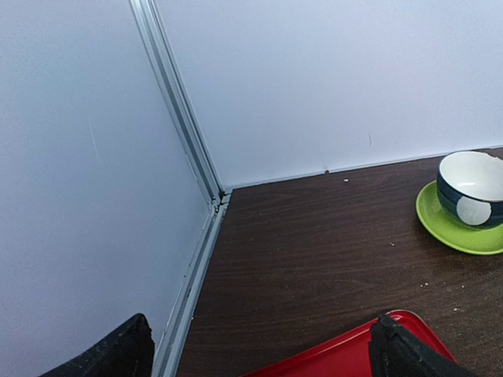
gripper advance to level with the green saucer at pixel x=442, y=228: 161 mm
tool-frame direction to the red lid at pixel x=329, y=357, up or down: down
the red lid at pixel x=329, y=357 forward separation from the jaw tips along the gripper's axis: 58 mm
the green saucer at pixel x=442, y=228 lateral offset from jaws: 217 mm right
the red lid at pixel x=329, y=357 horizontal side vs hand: right
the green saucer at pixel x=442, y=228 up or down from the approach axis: down
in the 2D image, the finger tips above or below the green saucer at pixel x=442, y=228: below
